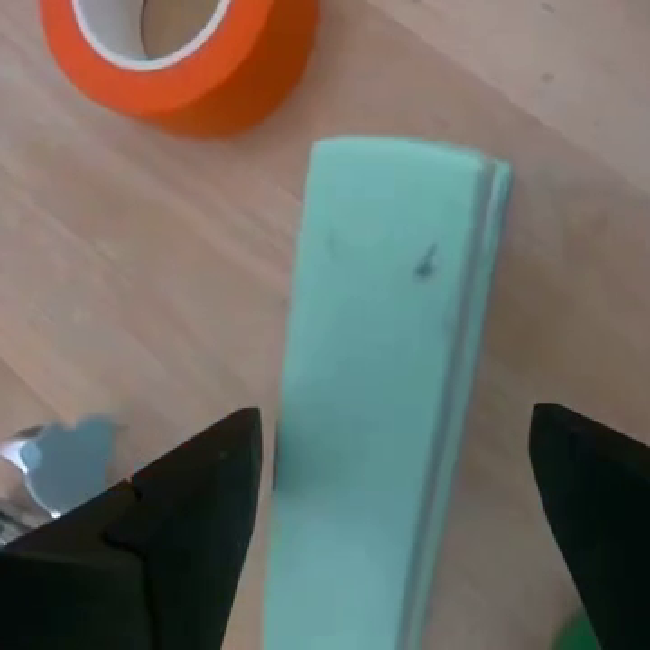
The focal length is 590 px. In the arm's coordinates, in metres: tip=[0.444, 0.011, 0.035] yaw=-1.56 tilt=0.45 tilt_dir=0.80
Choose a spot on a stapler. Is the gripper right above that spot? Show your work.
Stapler: at (381, 389)
Where the gripper would land: (394, 427)
Gap right in the image ≈ 0.001 m
Gap up in the image ≈ 0.009 m
Image right, in the arm's axes = (cos(yaw), sin(yaw)) = (cos(-1.56), sin(-1.56)) = (0.011, -1.000)
Image up, in the arm's axes = (-sin(yaw), cos(yaw)) = (1.000, 0.011)
Move = gap right × image right + gap up × image up = 0.001 × (0.011, -1.000) + 0.009 × (1.000, 0.011) = (0.009, -0.001) m
New position = tip + move = (0.444, 0.011) + (0.009, -0.001) = (0.453, 0.010) m
Distance to move = √(0.009² + (-0.001)²) = 0.009 m
Lined up (within 0.02 m)? 0.009 < 0.02, so yes
